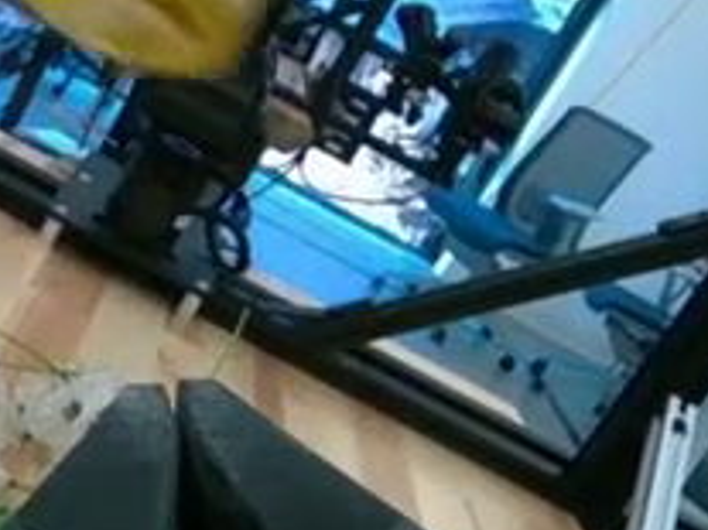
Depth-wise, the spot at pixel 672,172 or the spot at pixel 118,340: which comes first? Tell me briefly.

Closer: the spot at pixel 118,340

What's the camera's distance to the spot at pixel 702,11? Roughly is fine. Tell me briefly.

Somewhere near 3.57 m.

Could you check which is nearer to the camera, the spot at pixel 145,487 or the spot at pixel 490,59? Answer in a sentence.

I'd say the spot at pixel 145,487.

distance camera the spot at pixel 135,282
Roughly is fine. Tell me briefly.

About 0.73 m.

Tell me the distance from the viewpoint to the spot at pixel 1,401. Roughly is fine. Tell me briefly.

Estimated at 0.49 m.

